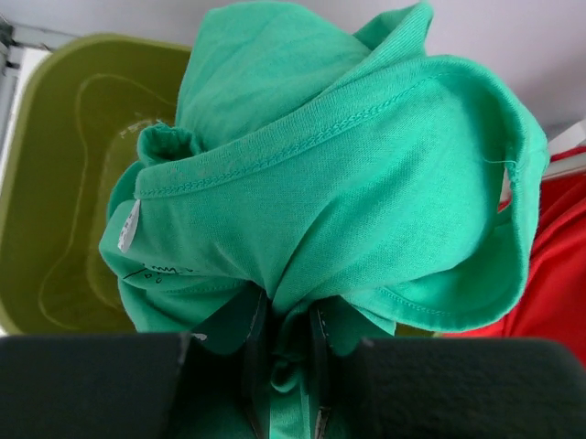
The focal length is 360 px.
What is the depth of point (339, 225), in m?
0.097
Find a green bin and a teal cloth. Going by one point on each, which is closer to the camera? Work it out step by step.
Green bin: at (106, 86), depth: about 36.1 cm
Teal cloth: at (330, 162), depth: about 9.5 cm
Comparison: 9.5 < 36.1
Closer: teal cloth
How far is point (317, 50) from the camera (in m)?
0.116
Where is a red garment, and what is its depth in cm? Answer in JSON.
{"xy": [550, 311], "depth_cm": 43.2}
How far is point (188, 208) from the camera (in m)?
0.105
